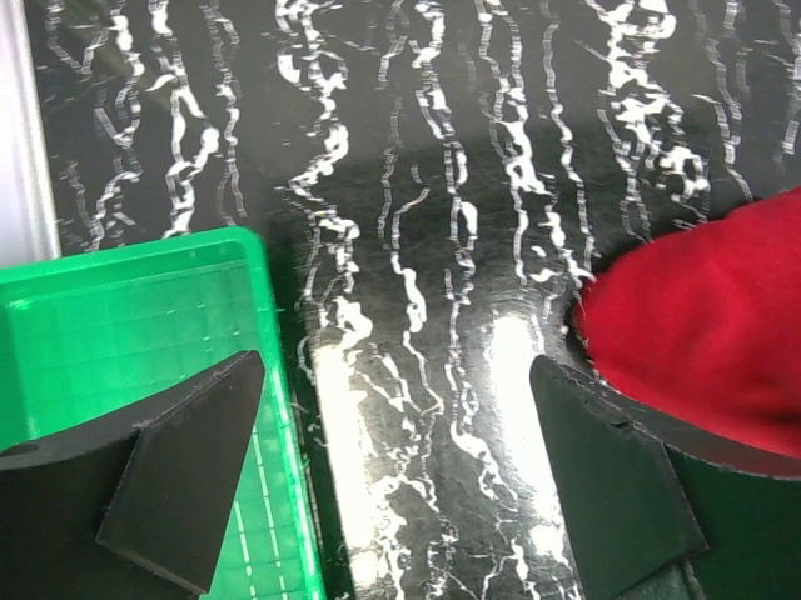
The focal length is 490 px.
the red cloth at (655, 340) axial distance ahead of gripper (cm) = 11.1
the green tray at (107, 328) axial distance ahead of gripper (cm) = 16.4
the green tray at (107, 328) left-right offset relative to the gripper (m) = 0.247 left
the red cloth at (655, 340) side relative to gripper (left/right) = right
